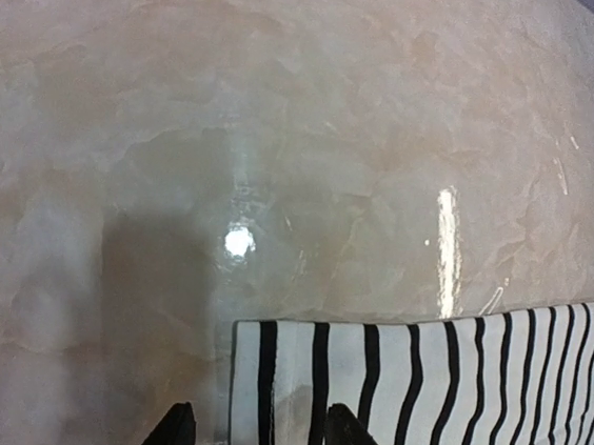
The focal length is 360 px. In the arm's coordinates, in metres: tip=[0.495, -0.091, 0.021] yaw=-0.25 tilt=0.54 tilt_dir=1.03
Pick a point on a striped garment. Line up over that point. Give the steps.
Striped garment: at (477, 405)
Spot straight below the gripper: (249, 397)
Gap right in the picture: about 0.103 m
Gap up in the picture: about -0.020 m
Picture right, in the arm's axes = (cos(yaw), sin(yaw)) = (cos(-0.25), sin(-0.25)) = (0.969, -0.247)
Picture up, in the arm's axes = (-sin(yaw), cos(yaw)) = (0.247, 0.969)
Move = gap right * picture right + gap up * picture up = 0.103 * (0.969, -0.247) + (-0.020) * (0.247, 0.969) = (0.095, -0.045) m
Goal = tip + move = (0.495, -0.091) + (0.095, -0.045) = (0.590, -0.136) m
Distance to move = sqrt(0.095^2 + (-0.045)^2) = 0.105 m
Already lined up (within 0.02 m)? 0.105 >= 0.02, so no
